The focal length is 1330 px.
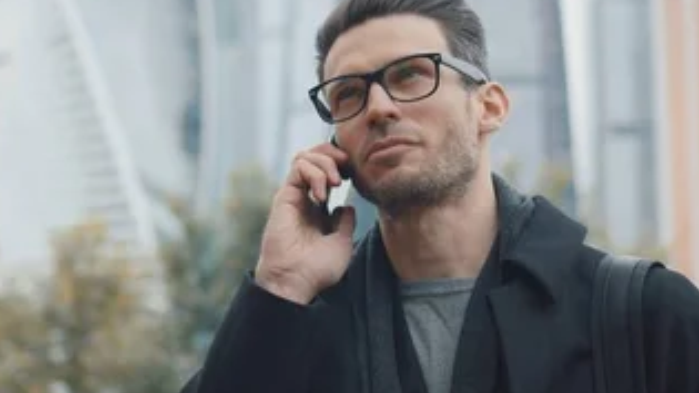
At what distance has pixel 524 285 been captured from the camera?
4.75 ft

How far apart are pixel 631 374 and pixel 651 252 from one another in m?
19.1

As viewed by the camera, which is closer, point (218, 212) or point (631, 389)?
point (631, 389)

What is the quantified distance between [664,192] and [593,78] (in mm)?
5581

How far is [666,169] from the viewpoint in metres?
35.9

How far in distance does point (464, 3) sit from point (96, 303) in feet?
50.6

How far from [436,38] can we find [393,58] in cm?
6

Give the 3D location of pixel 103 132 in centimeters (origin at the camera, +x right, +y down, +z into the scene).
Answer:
(-639, -167, 3426)

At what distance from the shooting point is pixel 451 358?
1.49m

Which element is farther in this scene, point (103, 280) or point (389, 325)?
point (103, 280)

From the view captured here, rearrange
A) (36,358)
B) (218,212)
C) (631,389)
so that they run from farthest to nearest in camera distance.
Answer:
1. (218,212)
2. (36,358)
3. (631,389)

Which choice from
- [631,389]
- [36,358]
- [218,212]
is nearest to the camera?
[631,389]

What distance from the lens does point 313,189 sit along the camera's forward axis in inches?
62.0

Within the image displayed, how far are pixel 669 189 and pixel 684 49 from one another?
3.96m

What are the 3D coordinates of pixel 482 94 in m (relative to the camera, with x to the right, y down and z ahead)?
(0.16, -0.12, 1.59)

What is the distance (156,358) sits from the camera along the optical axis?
15883 mm

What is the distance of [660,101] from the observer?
1450 inches

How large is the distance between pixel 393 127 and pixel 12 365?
14562 mm

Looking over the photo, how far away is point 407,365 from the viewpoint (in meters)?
1.49

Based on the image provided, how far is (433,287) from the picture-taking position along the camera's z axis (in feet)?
5.05

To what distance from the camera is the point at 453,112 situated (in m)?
1.52

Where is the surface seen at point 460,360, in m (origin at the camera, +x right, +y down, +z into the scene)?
(0.12, 0.18, 1.43)

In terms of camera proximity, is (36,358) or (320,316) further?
(36,358)
